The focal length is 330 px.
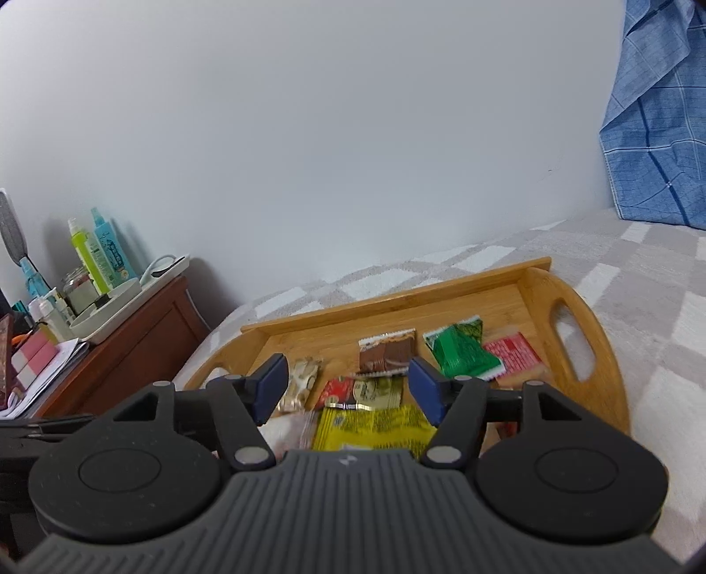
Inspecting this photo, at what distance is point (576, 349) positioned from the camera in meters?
0.198

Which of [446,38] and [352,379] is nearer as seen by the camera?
[352,379]

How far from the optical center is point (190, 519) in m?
0.038

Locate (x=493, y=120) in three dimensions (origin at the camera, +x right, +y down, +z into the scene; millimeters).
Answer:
(227, -255, 438)

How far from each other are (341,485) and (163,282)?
0.606 metres

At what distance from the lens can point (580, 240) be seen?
364mm

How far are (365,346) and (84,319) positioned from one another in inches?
21.20

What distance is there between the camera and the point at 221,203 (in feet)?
1.925

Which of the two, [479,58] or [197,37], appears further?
[197,37]

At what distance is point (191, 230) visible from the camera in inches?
24.68

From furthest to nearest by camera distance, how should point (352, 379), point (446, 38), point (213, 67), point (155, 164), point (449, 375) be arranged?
point (155, 164)
point (213, 67)
point (446, 38)
point (352, 379)
point (449, 375)

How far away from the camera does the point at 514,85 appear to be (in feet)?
1.319

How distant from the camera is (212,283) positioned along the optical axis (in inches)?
26.77

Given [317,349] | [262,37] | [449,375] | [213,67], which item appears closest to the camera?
[449,375]

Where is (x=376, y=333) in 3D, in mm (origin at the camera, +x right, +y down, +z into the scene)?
(27, 51, 332)

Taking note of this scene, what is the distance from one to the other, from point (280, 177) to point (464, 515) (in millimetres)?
568

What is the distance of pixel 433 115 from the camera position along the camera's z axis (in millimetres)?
454

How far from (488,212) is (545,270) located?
0.273 meters

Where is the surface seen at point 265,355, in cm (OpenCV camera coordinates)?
(-10.0, 8.6, 37.6)

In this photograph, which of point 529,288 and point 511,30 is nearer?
point 529,288

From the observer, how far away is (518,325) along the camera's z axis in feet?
0.841

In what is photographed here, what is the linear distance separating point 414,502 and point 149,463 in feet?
0.162
